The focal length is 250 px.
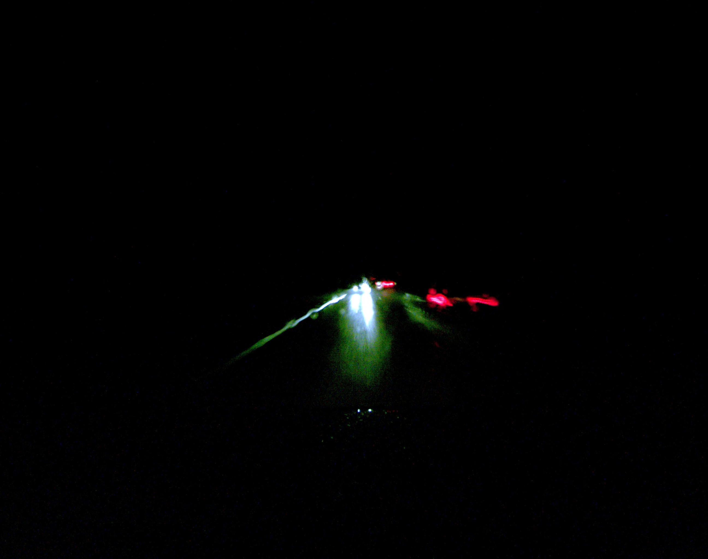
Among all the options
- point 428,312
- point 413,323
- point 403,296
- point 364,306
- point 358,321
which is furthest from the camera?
point 403,296

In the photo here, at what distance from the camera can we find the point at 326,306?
1661cm

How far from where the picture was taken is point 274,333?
25.1 feet

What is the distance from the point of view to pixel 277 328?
8.04m

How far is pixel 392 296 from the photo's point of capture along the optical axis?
80.8 ft

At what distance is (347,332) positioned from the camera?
8083 mm

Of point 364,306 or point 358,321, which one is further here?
point 364,306

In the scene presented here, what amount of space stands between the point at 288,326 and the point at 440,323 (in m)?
5.19

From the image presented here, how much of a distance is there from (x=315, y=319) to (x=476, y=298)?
7.11m

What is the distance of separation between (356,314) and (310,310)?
2.54 m

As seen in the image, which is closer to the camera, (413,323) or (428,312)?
(428,312)

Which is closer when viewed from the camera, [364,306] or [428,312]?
[428,312]

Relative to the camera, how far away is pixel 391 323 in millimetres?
9499

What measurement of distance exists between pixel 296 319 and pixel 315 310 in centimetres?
334

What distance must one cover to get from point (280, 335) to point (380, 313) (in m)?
5.85

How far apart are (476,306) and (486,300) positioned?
281mm

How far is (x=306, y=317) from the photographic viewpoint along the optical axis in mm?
11274

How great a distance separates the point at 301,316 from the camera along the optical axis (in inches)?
448

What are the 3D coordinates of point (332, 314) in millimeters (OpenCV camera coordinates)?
(-1185, 1658, 12695)

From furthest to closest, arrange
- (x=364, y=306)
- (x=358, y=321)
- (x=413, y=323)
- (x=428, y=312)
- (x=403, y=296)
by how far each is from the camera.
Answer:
(x=403, y=296)
(x=364, y=306)
(x=358, y=321)
(x=413, y=323)
(x=428, y=312)

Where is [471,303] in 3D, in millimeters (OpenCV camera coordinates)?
(2915, 521, 6264)

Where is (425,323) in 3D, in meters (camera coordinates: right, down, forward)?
(2.52, 1.50, 8.96)

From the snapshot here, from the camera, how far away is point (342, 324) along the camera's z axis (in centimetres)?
958
